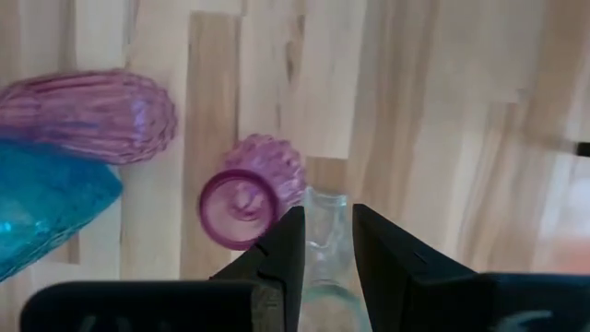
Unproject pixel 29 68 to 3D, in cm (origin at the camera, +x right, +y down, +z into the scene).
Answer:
(-21.5, -7.7, 23.5)

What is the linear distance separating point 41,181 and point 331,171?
0.618ft

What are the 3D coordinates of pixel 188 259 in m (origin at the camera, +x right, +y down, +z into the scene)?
(-0.096, 0.080, 0.255)

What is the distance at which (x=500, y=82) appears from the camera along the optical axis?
22.8cm

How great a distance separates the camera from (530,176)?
0.237 meters

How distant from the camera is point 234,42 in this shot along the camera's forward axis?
0.751ft

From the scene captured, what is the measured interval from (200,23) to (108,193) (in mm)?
144

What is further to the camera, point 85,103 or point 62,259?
point 62,259

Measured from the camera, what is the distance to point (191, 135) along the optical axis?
0.787ft

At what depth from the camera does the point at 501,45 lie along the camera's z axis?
0.224 meters

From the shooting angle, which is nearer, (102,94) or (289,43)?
(102,94)

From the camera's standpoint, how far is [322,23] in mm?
225

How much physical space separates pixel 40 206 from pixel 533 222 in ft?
1.133

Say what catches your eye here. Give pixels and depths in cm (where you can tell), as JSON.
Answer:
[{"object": "small pink vase", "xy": [246, 194]}, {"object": "clear vase", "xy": [323, 264]}, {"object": "larger pink ribbed vase", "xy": [92, 116], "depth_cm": 18.0}, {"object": "teal faceted vase", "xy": [46, 207], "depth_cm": 16.7}]

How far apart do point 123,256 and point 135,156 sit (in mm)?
104

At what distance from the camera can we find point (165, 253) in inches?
10.04

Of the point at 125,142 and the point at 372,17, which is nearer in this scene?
the point at 125,142

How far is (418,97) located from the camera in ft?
0.758
